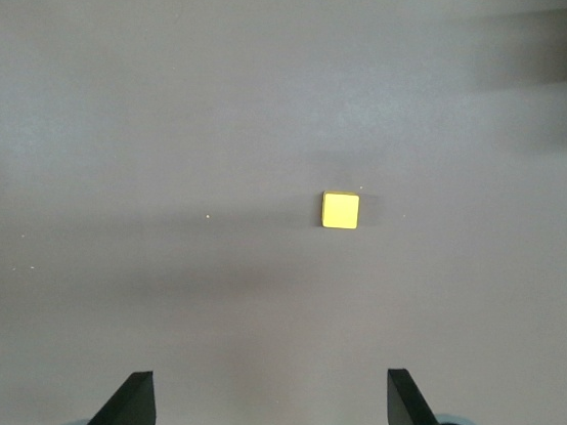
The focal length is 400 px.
How much reach is still needed along the approach axis to get level with the block?
Options: 43 cm | 27 cm
43 cm
to point at the block how must the gripper move in left right and up down
Options: right 8 cm; down 4 cm | left 8 cm; down 4 cm | right 8 cm; up 4 cm | left 8 cm; up 4 cm
right 8 cm; up 4 cm
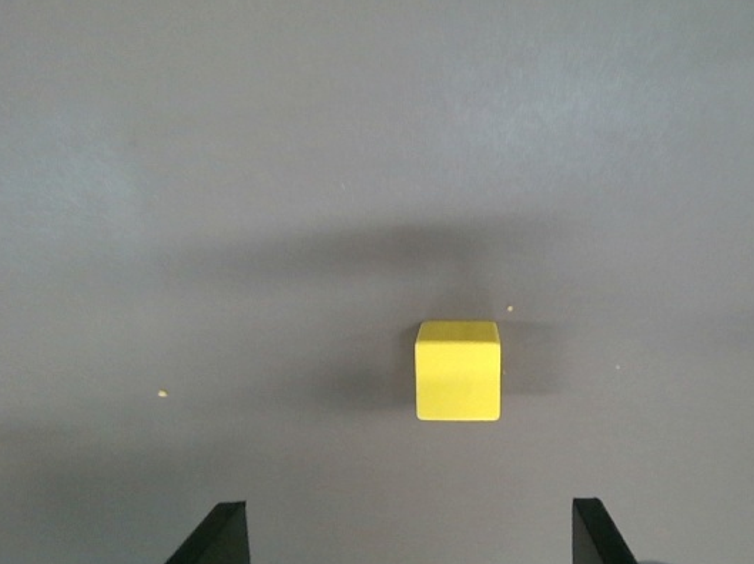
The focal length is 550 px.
How much reach is still needed along the approach axis to get level with the block?
Options: 16 cm | 11 cm
16 cm
to point at the block how must the gripper move in left right and up down
Round it.
right 2 cm; up 1 cm
